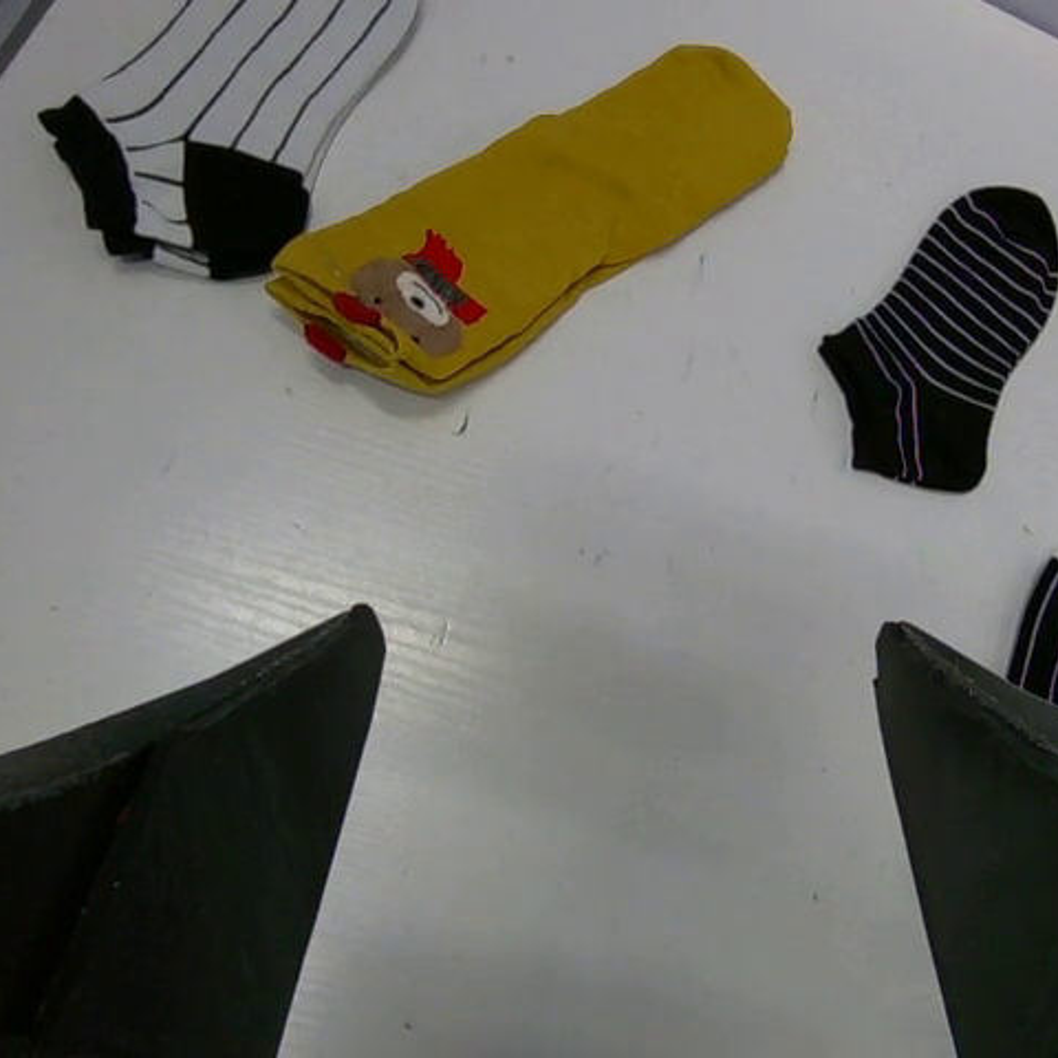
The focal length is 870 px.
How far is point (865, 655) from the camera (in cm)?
38.5
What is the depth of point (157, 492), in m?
0.323
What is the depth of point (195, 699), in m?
0.101
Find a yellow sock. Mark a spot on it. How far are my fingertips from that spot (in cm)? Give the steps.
Where the fingertips would meet: pixel (625, 637), depth: about 14.9 cm
Yellow sock: pixel (435, 285), depth: about 36.4 cm
Ahead = object depth - fingertip depth = 36.4 - 14.9 = 21.5 cm
Right of the fingertips: about -8.9 cm
Down from the fingertips: about -12.3 cm
Straight-line distance = sqrt(ahead^2 + right^2 + down^2) = sqrt(21.5^2 + (-8.9)^2 + (-12.3)^2) = 26.3 cm
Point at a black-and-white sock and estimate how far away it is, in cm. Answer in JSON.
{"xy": [920, 369], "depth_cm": 43.0}
